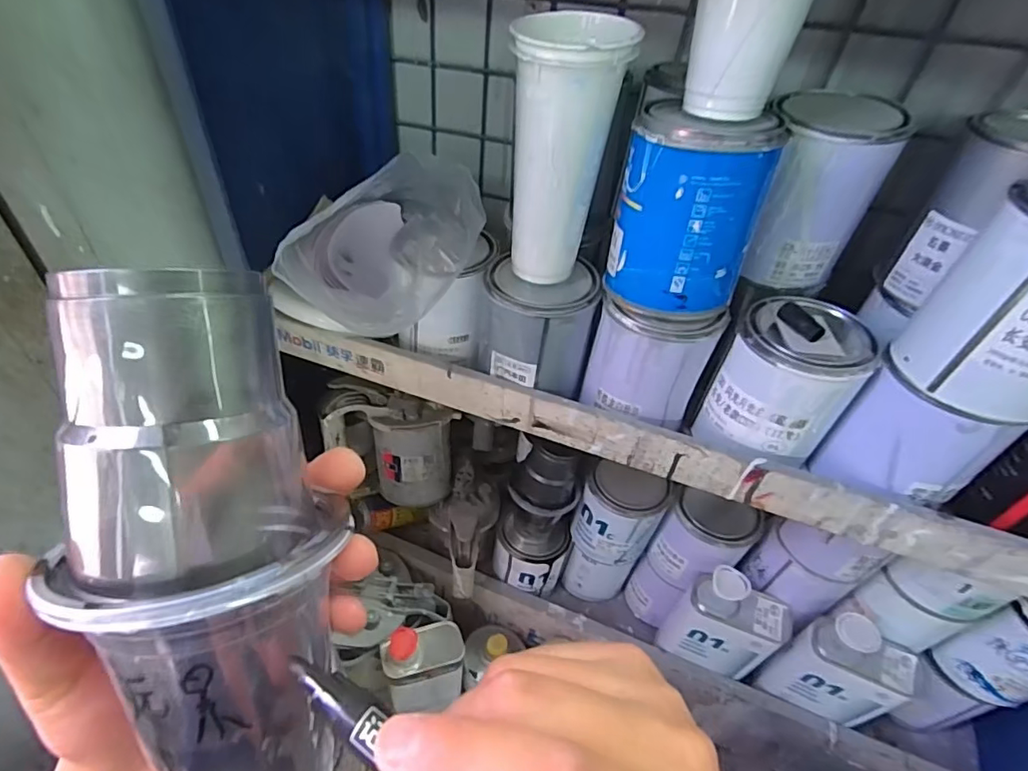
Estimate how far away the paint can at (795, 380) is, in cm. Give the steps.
Opposite edges: (826, 302), (752, 452)
Actual size ~ 15.0 cm
Size in pixels = sqrt((826 - 752)**2 + (452 - 302)**2) = 167 px
Focal length ~ 540 px
Depth = focal length * actual size / size in pixels = 540 * 15.0 / 167 = 48.5 cm
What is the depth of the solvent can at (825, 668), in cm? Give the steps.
Opposite edges: (789, 642), (911, 697)
Actual size ~ 16.5 cm
Size in pixels = sqrt((911 - 789)**2 + (697 - 642)**2) = 134 px
Depth = focal length * actual size / size in pixels = 540 * 16.5 / 134 = 66.5 cm
